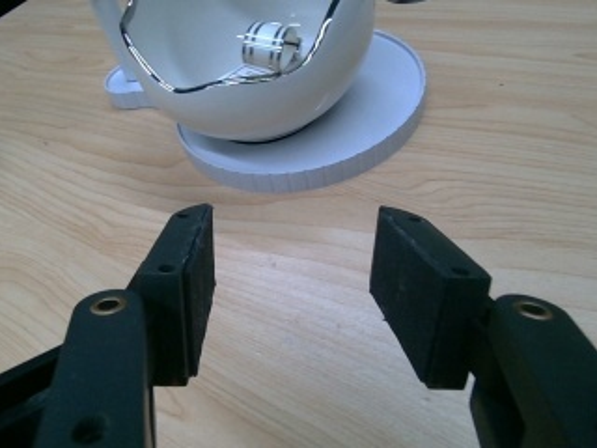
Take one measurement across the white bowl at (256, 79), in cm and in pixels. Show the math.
Physical size ~ 11.3 cm
Edges: (133, 70), (355, 70)
Size in pixels = 355 - 133 = 222 px
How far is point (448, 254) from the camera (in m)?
0.08
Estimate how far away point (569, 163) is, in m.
0.20
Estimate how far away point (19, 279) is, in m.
0.24
